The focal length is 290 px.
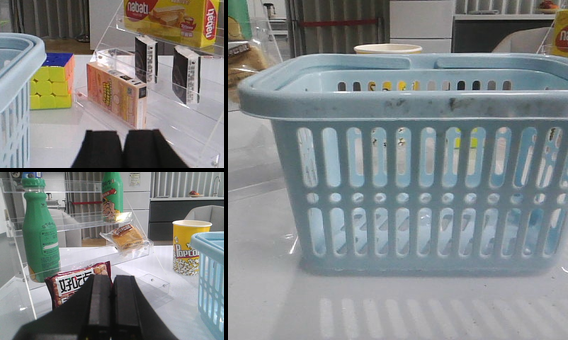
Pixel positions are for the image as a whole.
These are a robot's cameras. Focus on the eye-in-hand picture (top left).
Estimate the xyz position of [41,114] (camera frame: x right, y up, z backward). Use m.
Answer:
(-0.135, -0.057, -0.569)

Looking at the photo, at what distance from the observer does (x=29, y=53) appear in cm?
30.1

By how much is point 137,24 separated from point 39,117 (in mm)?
257

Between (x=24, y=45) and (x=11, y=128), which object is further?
(x=24, y=45)

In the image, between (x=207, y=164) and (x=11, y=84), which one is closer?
(x=11, y=84)

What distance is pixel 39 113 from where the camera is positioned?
571 mm

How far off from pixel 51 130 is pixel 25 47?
19.8cm

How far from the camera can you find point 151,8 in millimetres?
521

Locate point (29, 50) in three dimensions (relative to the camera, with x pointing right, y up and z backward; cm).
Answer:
(-9.0, 3.7, -32.0)

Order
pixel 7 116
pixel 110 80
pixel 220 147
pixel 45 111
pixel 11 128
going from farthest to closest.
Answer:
pixel 45 111 → pixel 110 80 → pixel 220 147 → pixel 11 128 → pixel 7 116

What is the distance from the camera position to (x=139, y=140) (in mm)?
105

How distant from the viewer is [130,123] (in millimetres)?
507

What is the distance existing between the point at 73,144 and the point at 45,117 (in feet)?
0.348

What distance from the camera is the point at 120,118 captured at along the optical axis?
0.528 meters

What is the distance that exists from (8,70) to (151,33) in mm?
335

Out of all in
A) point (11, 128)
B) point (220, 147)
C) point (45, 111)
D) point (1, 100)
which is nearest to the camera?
point (1, 100)

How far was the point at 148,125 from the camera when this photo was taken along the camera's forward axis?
0.528m

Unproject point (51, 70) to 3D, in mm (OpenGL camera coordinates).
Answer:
(-113, 25, -550)

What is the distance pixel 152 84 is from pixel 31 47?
0.232m

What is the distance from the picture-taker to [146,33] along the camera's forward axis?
0.547 meters

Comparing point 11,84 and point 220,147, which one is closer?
point 11,84

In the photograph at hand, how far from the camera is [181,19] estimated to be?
473 millimetres

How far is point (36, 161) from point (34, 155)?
1.5 centimetres
